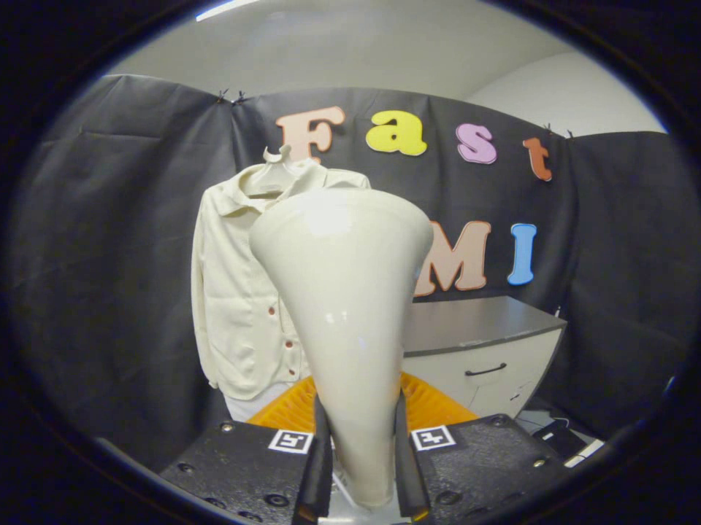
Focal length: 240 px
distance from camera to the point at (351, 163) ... 80.0 cm
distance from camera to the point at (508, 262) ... 85.8 cm
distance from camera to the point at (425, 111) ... 77.3 cm
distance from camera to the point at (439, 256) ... 84.0 cm
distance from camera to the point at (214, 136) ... 67.6 cm
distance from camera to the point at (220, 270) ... 46.4 cm
